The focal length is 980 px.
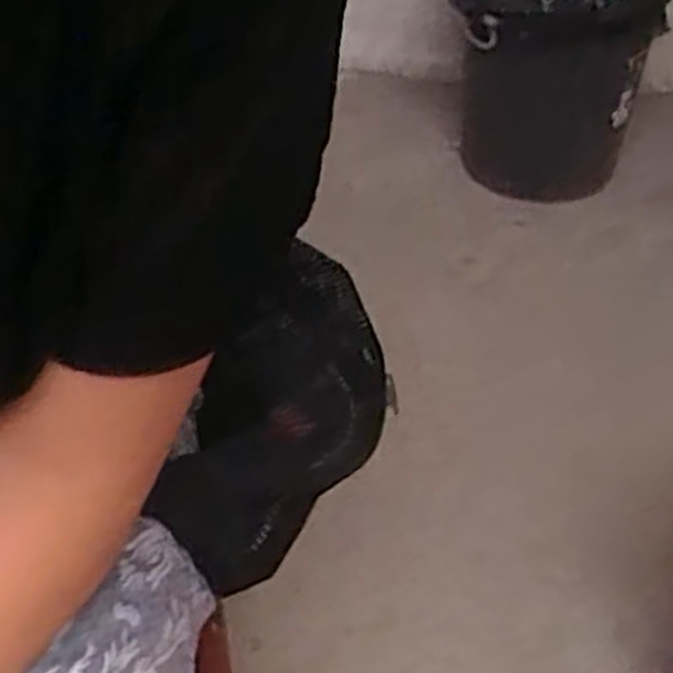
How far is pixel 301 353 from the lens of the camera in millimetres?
556

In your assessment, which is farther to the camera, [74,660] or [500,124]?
[500,124]

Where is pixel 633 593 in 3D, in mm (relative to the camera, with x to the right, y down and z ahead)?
(254, 220, 849)

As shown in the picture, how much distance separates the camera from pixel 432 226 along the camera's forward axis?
1264 millimetres

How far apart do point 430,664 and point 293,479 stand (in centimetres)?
38.4

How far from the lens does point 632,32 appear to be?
1166mm

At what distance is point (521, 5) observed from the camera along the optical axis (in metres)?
1.09

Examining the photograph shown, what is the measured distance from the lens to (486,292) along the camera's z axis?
4.093ft

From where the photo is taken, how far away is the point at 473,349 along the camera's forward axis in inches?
45.93

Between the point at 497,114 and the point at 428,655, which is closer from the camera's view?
the point at 428,655

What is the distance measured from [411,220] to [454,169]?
0.330 ft

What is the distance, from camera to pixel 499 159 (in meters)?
1.30

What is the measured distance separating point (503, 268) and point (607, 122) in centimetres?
21.9

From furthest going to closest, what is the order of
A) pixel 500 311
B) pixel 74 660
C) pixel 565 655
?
1. pixel 500 311
2. pixel 565 655
3. pixel 74 660

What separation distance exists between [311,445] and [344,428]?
0.075ft

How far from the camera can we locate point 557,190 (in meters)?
1.25

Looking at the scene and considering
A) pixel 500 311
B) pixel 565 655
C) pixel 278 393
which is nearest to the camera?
pixel 278 393

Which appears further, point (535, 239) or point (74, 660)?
point (535, 239)

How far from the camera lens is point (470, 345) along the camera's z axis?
1.17 m

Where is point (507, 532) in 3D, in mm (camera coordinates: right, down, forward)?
(161, 186, 935)

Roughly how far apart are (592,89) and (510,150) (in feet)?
0.42

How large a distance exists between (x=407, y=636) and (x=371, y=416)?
0.37 meters

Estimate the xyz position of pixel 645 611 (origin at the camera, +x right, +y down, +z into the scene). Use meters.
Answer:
(0.256, 0.228, 0.821)
